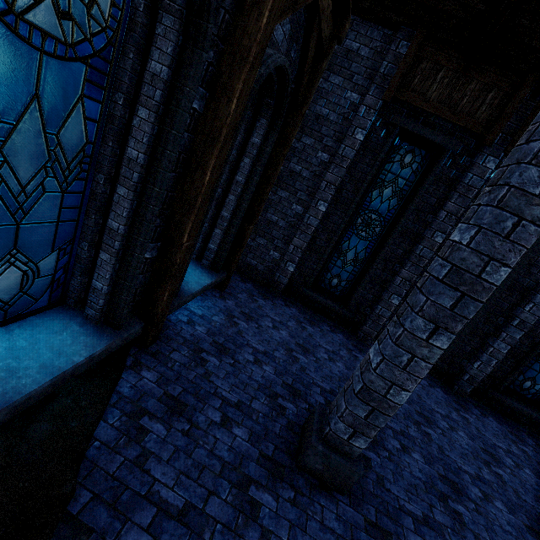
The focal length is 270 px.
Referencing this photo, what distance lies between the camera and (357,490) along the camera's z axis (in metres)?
3.66

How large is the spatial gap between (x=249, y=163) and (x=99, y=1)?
3410 mm

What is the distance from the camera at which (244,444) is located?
3.54m

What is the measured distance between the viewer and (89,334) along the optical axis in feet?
10.5

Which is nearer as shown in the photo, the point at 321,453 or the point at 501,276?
the point at 501,276

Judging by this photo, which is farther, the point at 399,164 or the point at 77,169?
the point at 399,164

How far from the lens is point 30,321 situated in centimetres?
294

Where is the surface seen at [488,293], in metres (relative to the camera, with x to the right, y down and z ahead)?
(2.11, 0.22, 2.62)

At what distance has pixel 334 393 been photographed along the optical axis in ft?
17.4

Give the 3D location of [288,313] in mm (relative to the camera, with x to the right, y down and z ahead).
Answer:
(505, 1209, 7512)

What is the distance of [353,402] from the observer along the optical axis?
3234mm

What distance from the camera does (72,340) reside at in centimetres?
303

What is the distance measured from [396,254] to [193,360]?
5.95 m

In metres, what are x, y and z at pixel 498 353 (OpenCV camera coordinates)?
(6.05, 2.23, 7.16)

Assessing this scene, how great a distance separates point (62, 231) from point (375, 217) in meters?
7.08

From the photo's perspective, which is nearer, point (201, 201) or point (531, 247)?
point (201, 201)

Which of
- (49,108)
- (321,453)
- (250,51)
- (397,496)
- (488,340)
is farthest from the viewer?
(488,340)

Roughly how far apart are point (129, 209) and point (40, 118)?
982 mm

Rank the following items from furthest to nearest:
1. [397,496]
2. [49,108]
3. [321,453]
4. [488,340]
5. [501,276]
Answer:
[488,340], [397,496], [321,453], [501,276], [49,108]

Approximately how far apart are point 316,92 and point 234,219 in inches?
160

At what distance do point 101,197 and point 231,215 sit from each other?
10.2ft

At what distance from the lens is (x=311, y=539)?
2914mm

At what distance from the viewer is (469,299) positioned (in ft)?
8.73
